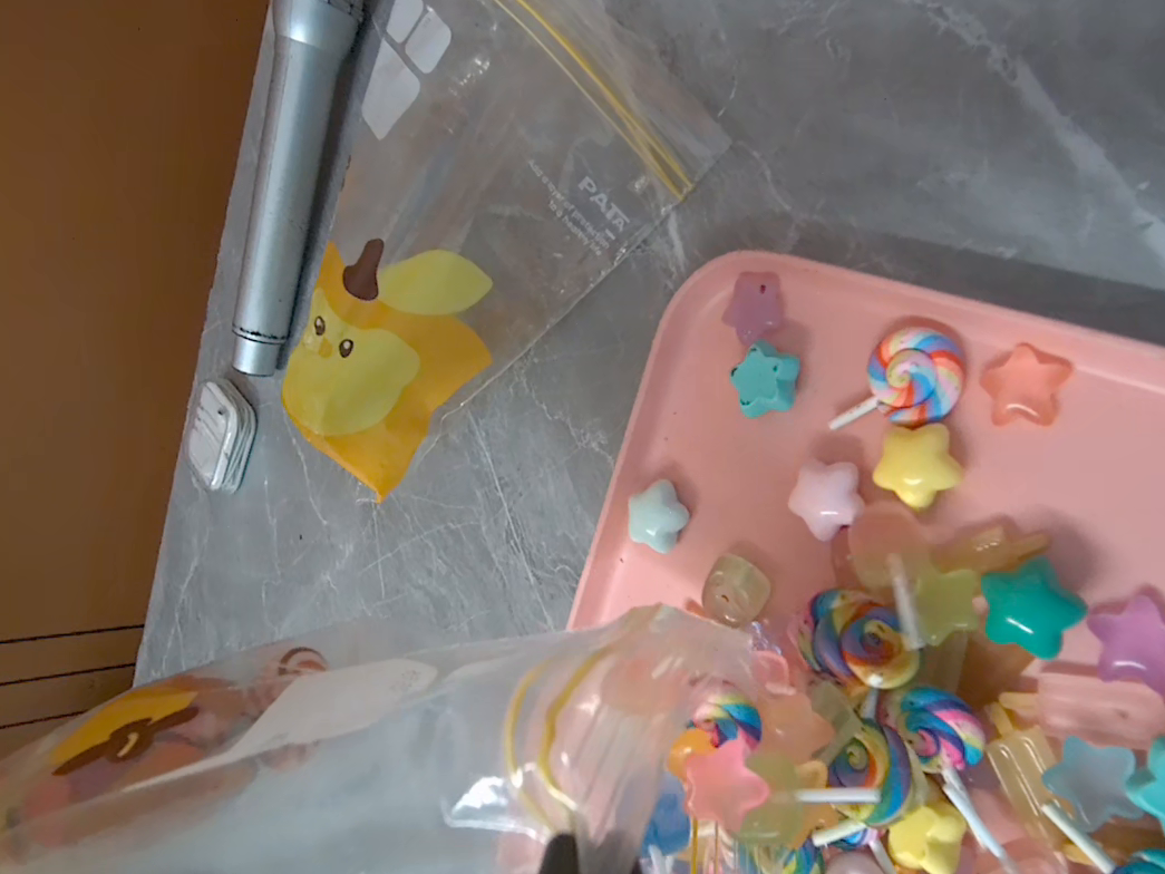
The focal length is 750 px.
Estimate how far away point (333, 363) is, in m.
0.315
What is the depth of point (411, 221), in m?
0.304
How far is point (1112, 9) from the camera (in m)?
0.203
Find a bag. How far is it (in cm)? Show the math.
Pixel: (530, 141)
Edge pixels: (309, 306), (592, 3)
Size in pixels = √((592 - 309)² + (306 - 3)²) = 415 px
Actual size ≈ 16.2 cm
Distance = focal length · actual size / size in pixels = 750 · 16.2 / 415 = 29.3 cm
